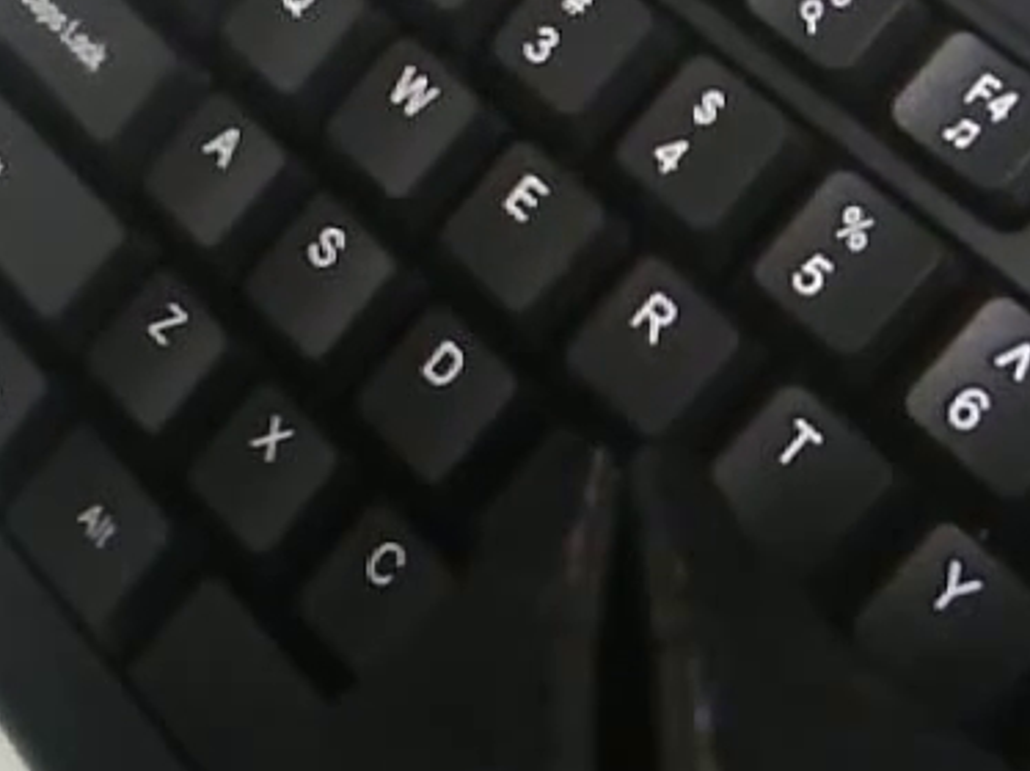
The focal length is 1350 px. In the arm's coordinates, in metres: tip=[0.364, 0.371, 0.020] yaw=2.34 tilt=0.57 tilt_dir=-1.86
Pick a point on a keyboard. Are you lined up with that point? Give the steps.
Keyboard: pixel (486, 64)
Where the gripper would land: (661, 591)
Offset right in the picture ≈ -0.021 m
Offset up in the picture ≈ 0.056 m
Picture right, in the arm's axes = (cos(yaw), sin(yaw)) = (cos(2.34), sin(2.34)) = (-0.696, 0.718)
Picture up, in the arm's axes = (-sin(yaw), cos(yaw)) = (-0.718, -0.696)
Move = offset right × picture right + offset up × picture up = -0.021 × (-0.696, 0.718) + 0.056 × (-0.718, -0.696) = (-0.026, -0.054) m
New position = tip + move = (0.364, 0.371) + (-0.026, -0.054) = (0.338, 0.317) m
Distance to move = √((-0.026)² + (-0.054)²) = 0.060 m
Lined up (within 0.02 m)? 0.060 ≥ 0.02, so no
